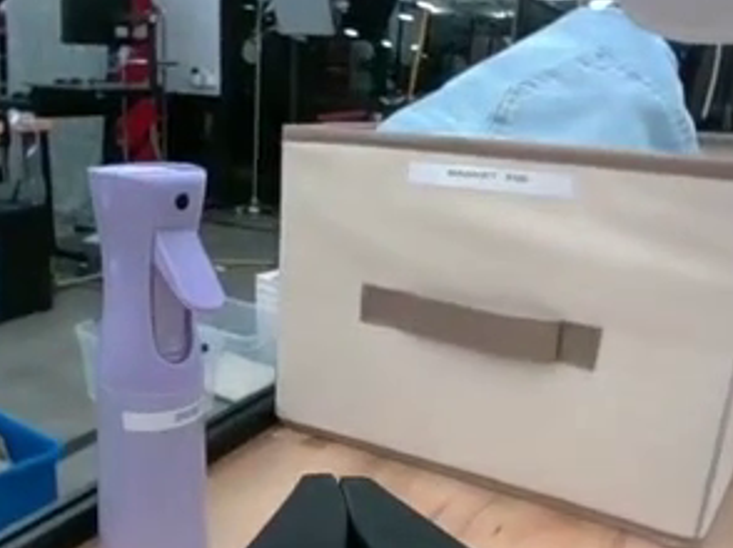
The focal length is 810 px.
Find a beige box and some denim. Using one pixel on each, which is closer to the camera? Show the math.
Beige box: pixel (537, 297), depth ≈ 46.5 cm
Denim: pixel (582, 90), depth ≈ 54.9 cm
Comparison: 46.5 < 54.9
Closer: beige box
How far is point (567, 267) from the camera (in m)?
0.45
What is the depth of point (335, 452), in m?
0.57
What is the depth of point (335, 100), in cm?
510.1
